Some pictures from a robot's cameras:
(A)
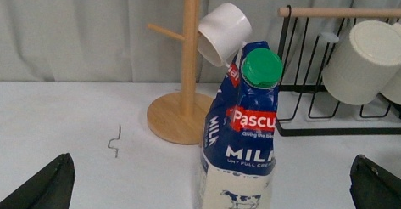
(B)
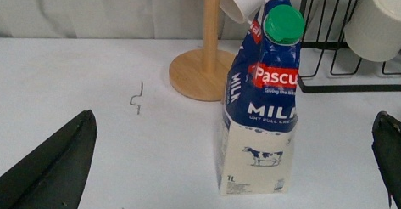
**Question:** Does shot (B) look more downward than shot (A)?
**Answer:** Yes

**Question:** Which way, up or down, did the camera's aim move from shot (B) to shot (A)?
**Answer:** Up

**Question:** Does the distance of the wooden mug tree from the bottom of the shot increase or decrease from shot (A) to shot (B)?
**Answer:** Increase

